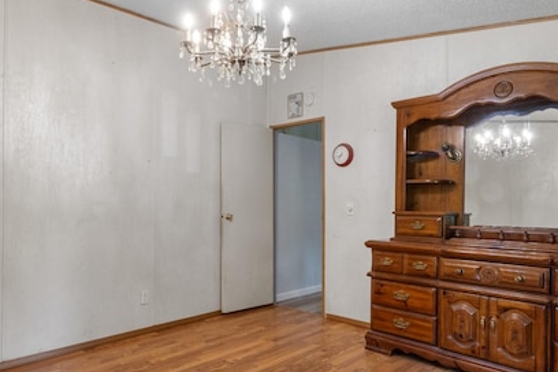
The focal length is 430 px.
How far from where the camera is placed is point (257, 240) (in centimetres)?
466

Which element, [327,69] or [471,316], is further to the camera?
[327,69]

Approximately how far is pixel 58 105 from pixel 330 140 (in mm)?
2560

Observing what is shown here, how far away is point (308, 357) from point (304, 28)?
109 inches

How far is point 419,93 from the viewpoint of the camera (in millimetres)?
3998

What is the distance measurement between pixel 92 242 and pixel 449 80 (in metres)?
3.25

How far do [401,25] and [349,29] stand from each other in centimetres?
43

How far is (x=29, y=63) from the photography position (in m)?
2.96

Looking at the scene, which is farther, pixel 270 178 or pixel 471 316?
pixel 270 178

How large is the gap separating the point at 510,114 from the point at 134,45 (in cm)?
303

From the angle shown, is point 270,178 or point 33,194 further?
point 270,178

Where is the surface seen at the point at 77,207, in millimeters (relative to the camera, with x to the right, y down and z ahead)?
(-1564, 165, 3172)

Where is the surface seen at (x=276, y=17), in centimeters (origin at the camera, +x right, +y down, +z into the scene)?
(-3, -138, 364)

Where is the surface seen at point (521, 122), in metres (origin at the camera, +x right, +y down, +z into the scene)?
(1.77, -0.46, 3.44)

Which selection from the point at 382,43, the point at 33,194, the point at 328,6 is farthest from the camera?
the point at 382,43

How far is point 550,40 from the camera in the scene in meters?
3.54

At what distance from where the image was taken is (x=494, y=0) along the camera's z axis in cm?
335

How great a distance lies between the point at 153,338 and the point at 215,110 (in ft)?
7.38

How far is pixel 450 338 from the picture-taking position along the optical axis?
3.09 meters

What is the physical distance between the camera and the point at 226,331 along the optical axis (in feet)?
12.4

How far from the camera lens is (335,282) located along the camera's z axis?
14.3 ft

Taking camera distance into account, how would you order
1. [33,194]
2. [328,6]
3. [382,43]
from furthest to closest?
[382,43] → [328,6] → [33,194]

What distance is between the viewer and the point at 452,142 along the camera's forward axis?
146 inches
